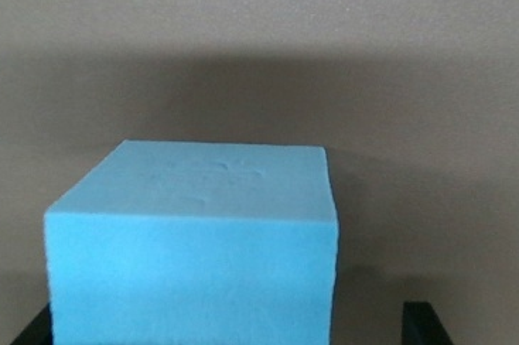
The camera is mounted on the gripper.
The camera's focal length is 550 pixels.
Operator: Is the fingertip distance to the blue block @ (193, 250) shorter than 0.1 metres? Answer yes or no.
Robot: yes
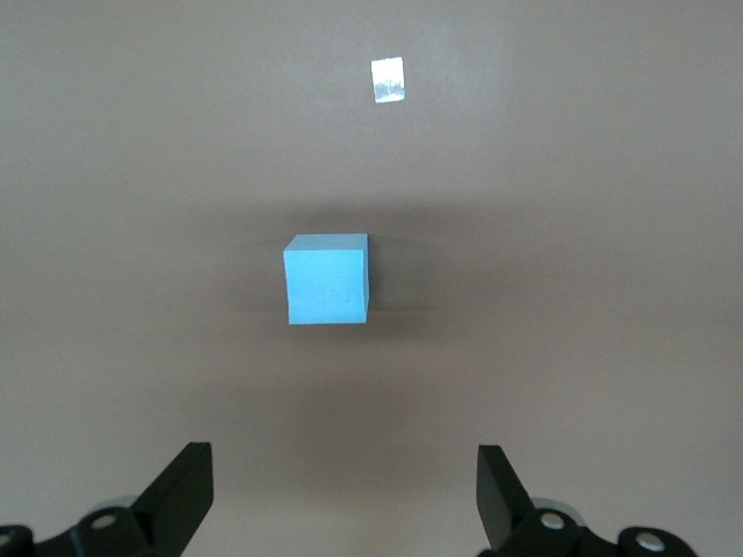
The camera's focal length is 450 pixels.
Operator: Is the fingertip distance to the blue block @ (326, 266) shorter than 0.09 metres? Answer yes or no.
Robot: no
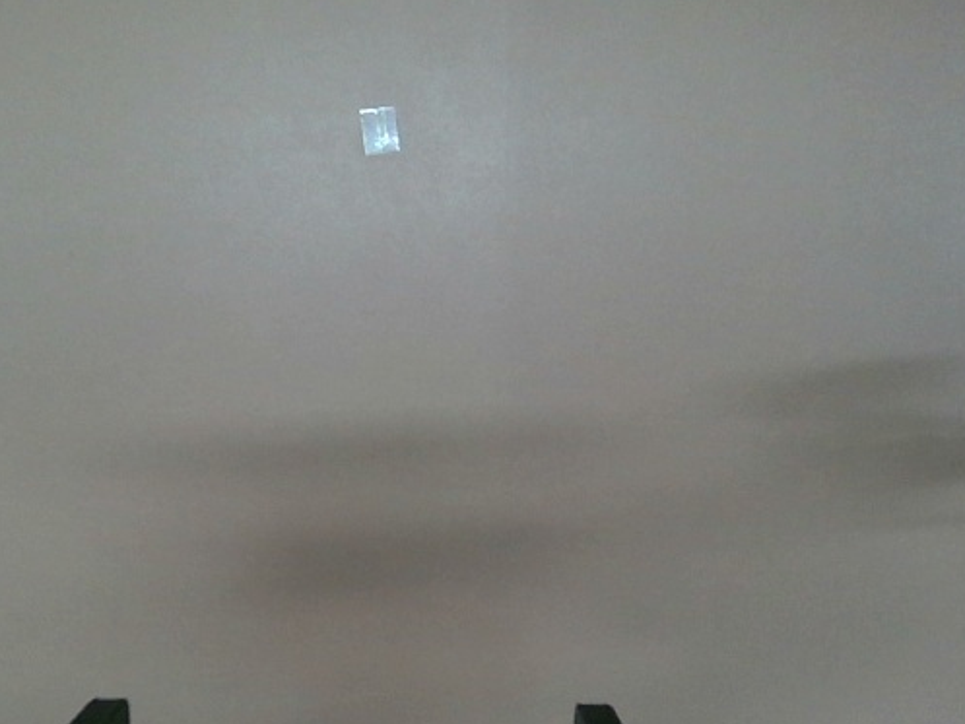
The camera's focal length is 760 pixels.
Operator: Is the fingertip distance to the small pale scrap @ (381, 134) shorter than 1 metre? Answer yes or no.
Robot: yes
